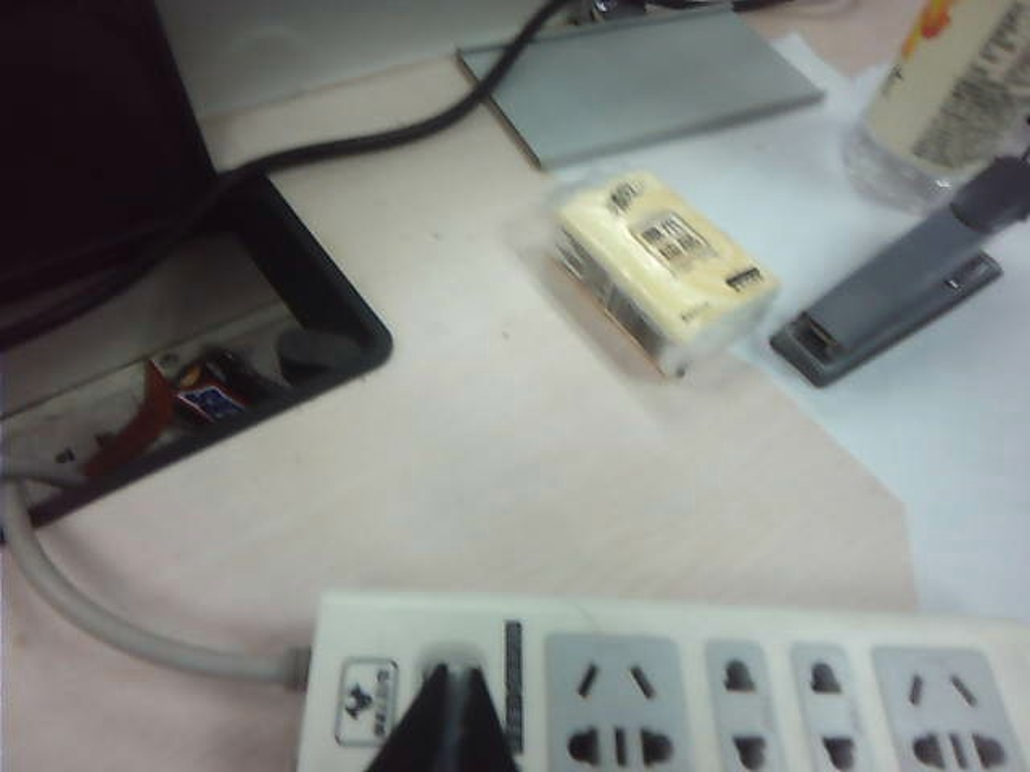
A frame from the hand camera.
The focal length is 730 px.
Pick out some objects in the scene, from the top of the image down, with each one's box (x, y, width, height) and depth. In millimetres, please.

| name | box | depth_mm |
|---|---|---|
| clear plastic bottle | [845, 0, 185, 212] | 314 |
| gray metal plate | [459, 10, 363, 157] | 365 |
| white paper sheet | [563, 37, 467, 584] | 291 |
| gray stapler | [771, 158, 259, 228] | 278 |
| yellow tissue pack | [557, 172, 222, 204] | 266 |
| black plastic frame | [31, 179, 362, 347] | 279 |
| white power strip | [298, 593, 732, 179] | 177 |

